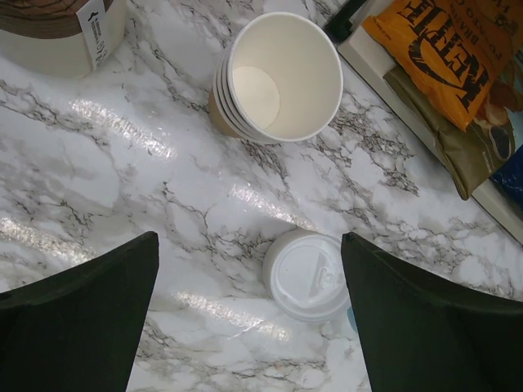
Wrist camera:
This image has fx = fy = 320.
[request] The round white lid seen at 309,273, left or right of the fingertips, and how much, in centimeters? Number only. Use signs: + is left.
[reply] -5.4
